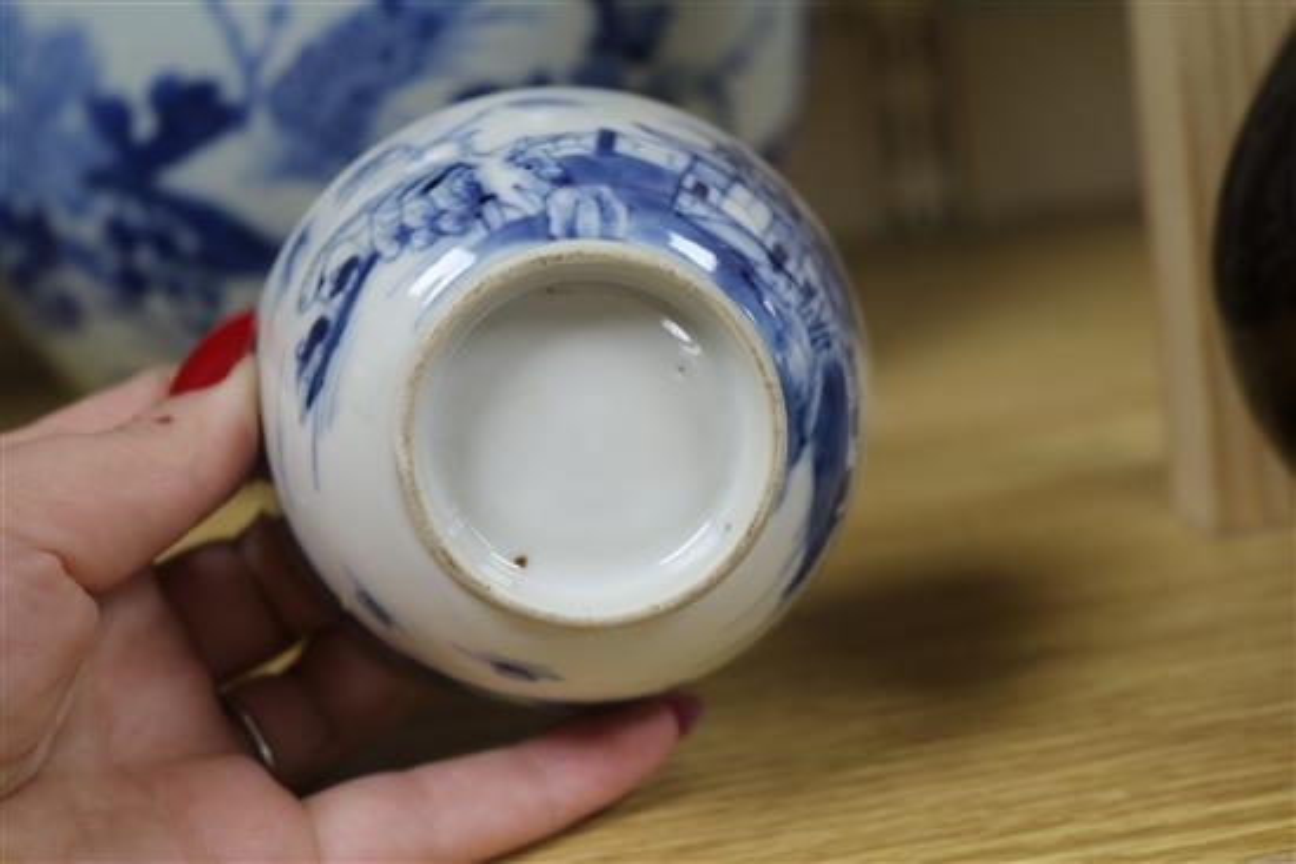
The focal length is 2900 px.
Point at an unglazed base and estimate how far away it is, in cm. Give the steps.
Position in the image: (590, 434)
Edge pixels: (406, 500), (774, 373)
Size in pixels = √((774 − 406)² + (500 − 373)²) = 389 px
True size ≈ 5.5 cm
Distance from the camera = focal length × true size / size in pixels = 2900 × 5.5 / 389 = 41.0 cm
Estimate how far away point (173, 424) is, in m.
0.43
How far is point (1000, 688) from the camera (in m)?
0.47
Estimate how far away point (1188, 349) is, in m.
0.52
